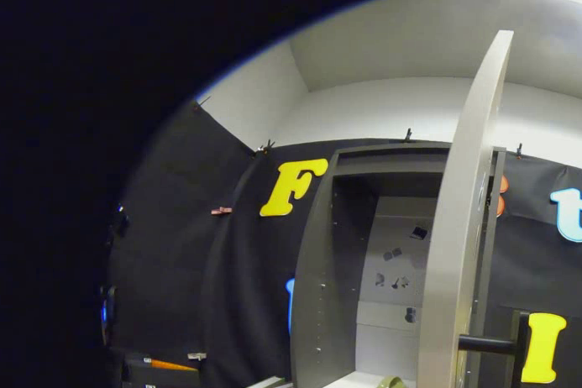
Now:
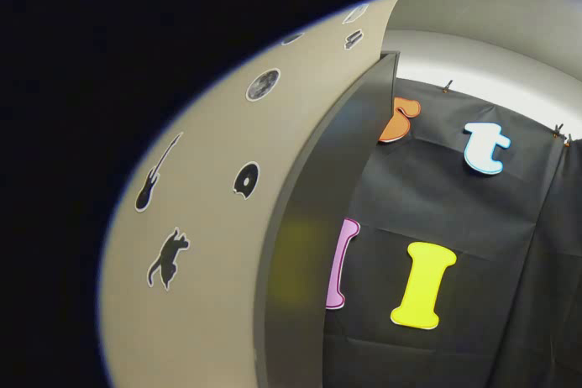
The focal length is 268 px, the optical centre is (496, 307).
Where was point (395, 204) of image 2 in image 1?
[509, 279]
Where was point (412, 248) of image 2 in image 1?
[531, 319]
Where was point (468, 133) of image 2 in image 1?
[555, 204]
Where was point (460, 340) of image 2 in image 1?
out of view
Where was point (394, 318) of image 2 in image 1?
[522, 378]
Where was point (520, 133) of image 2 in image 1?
out of view
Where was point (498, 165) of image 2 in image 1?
out of view
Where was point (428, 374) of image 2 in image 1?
out of view
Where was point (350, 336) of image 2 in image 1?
out of view
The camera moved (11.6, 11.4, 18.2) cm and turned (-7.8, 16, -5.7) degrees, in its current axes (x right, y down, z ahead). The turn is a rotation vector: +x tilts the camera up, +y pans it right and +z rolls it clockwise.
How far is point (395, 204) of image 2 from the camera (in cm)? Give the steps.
Match in image 1: (509, 279)
Lens distortion: too large to triangulate
Depth ≈ 74.6 cm
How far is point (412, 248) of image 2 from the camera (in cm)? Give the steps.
Match in image 1: (531, 319)
Lens distortion: too large to triangulate
Depth ≈ 81.1 cm
